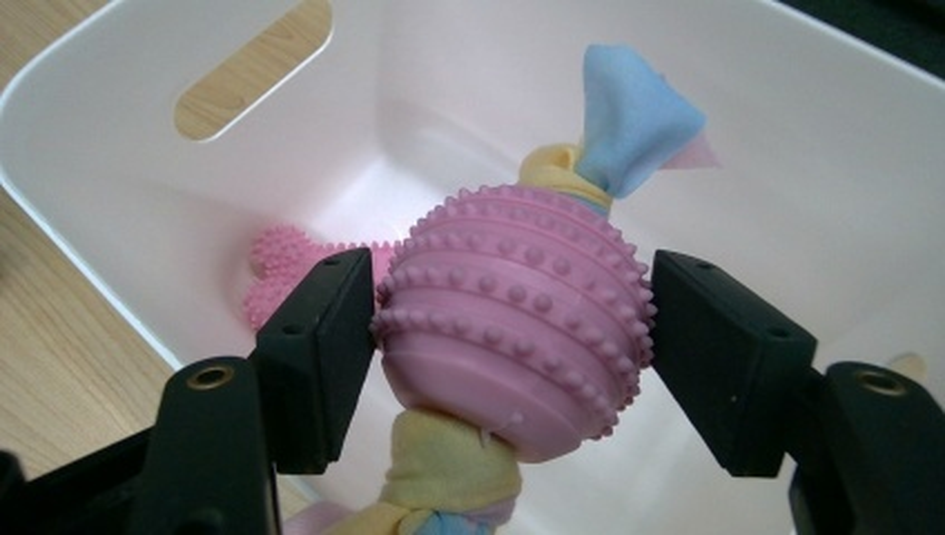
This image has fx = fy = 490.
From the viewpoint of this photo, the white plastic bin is 17.7 centimeters away.
